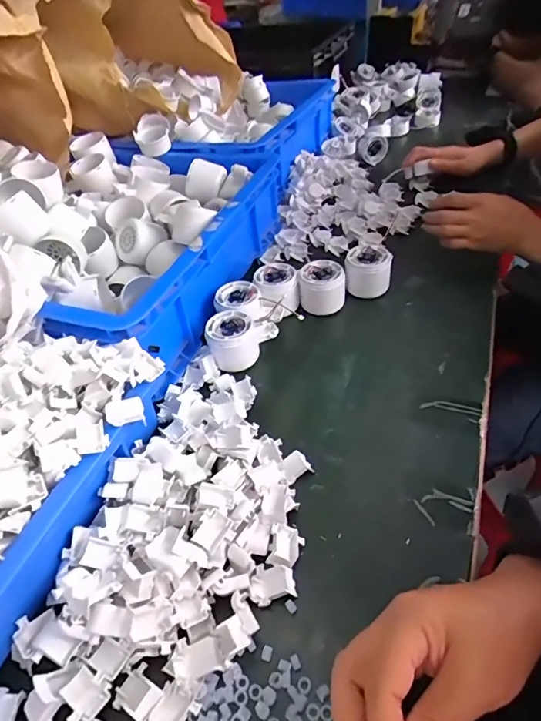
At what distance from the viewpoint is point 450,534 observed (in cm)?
37.5

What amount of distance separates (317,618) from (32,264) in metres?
0.422

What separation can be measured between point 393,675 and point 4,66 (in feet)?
3.064

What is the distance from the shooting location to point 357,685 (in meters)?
0.257

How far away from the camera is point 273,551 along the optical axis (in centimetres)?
36.8

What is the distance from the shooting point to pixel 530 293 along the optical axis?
577mm

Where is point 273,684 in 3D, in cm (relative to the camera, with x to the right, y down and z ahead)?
(0.2, 22.1, 31.2)

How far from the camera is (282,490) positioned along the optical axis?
40.4 centimetres

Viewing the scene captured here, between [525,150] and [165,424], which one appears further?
[525,150]

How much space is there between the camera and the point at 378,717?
23.1 centimetres

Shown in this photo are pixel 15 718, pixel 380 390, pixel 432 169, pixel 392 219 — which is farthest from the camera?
pixel 432 169

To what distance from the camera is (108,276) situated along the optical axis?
61.0 cm

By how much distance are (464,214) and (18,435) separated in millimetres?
601

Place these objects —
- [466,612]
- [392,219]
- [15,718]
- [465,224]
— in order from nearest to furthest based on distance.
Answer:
[466,612], [15,718], [465,224], [392,219]

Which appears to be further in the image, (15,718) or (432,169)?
(432,169)

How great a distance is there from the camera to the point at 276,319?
571mm

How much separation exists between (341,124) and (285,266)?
0.621 m

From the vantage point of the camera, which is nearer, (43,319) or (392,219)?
(43,319)

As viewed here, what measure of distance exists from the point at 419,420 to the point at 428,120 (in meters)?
0.961

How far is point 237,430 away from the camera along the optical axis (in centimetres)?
41.9

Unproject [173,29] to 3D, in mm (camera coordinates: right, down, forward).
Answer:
(-197, -673, 931)

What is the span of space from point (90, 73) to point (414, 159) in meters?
0.593

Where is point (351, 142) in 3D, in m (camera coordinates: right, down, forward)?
(0.177, -0.478, 1.005)
